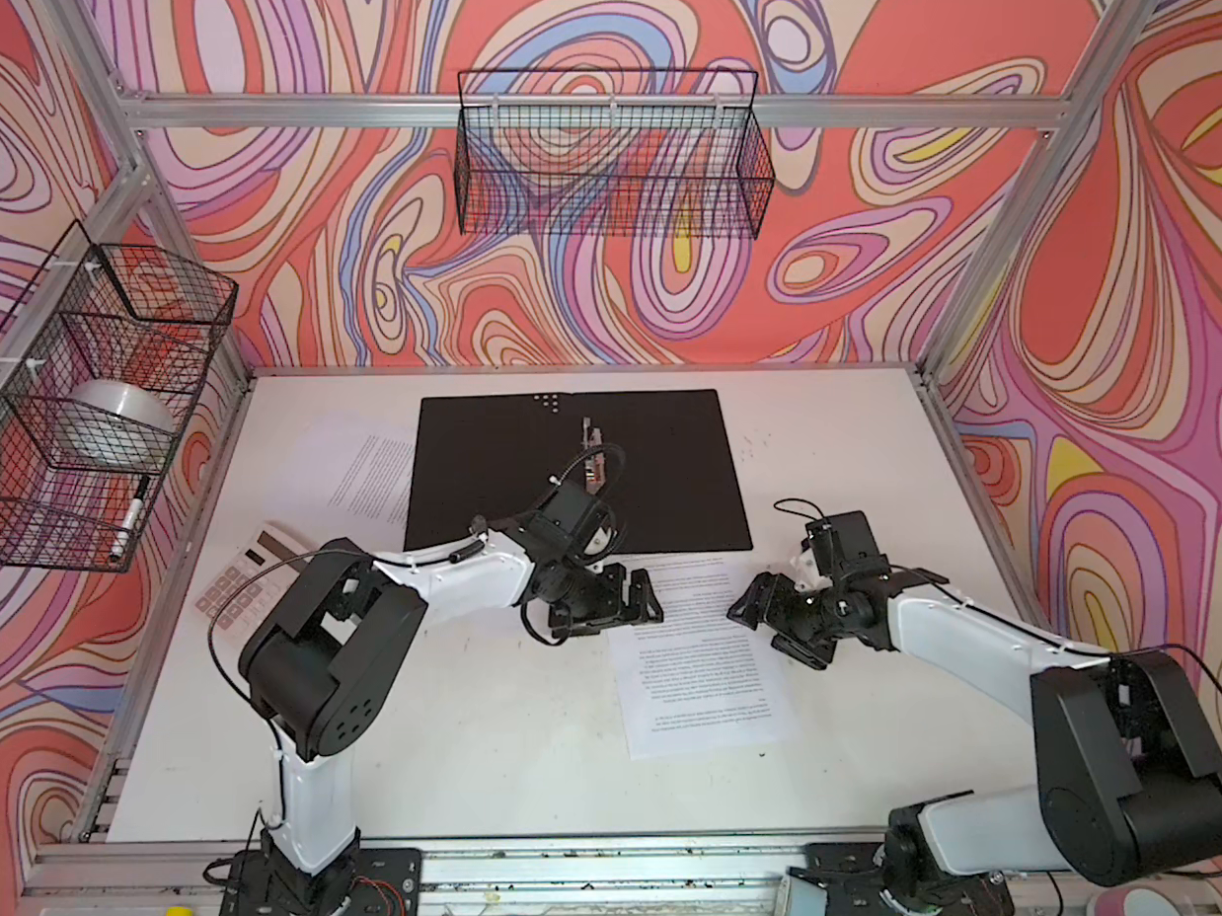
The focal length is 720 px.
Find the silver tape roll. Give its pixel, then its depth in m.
(113, 419), 0.704 m
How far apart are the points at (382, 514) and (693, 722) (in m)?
0.510
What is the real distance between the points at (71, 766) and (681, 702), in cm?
71.3
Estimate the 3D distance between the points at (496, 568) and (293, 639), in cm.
19.4
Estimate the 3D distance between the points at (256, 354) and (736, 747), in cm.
96.7
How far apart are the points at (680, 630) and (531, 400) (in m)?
0.452
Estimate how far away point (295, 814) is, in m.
0.583
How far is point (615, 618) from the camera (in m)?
0.815
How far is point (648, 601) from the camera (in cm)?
82.8
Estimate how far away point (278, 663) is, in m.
0.513
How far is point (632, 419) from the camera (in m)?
1.162
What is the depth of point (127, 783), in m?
0.825
